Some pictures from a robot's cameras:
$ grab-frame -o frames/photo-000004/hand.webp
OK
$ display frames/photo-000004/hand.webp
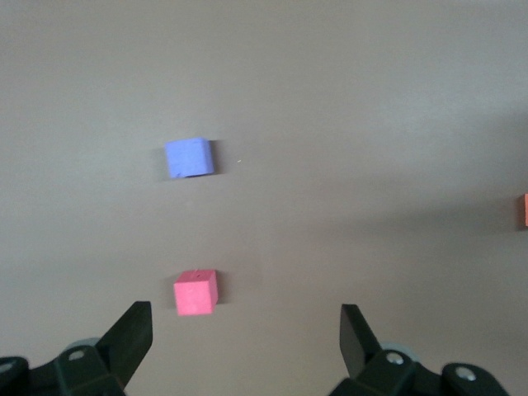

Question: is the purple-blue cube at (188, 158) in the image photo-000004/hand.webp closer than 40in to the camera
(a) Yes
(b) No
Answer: a

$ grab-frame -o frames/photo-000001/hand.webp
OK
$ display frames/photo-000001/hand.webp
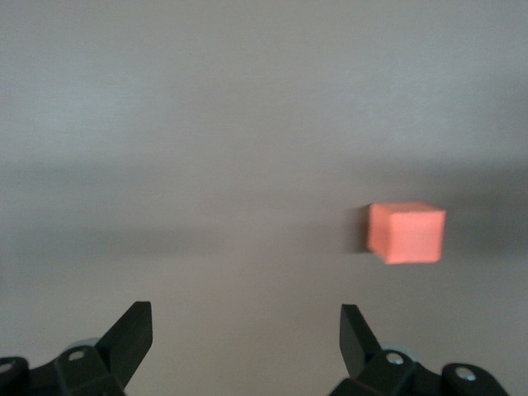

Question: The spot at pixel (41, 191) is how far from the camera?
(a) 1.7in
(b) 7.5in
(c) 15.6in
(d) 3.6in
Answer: c

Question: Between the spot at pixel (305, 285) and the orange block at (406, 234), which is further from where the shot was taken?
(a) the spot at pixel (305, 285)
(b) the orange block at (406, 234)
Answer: a

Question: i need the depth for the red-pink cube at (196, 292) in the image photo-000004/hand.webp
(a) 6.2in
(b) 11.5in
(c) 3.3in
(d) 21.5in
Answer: d

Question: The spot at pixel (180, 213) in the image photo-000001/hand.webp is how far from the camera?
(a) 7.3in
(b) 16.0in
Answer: b

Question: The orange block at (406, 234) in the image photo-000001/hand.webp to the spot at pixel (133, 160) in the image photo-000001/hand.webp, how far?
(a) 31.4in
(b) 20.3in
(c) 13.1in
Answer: c

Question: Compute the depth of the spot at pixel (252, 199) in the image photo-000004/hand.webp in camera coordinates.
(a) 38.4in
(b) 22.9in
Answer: b

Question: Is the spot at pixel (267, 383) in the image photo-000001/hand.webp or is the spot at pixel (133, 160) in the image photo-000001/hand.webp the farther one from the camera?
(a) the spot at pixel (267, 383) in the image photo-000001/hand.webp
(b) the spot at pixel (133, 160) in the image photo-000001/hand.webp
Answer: a

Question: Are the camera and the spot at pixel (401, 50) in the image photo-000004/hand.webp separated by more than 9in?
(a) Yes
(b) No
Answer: a

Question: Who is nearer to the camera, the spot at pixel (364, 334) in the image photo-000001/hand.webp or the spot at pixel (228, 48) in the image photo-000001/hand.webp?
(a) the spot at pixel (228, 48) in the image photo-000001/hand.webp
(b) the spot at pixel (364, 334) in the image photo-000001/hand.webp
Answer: b

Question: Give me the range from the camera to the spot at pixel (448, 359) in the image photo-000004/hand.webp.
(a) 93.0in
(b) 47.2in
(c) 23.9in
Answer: c

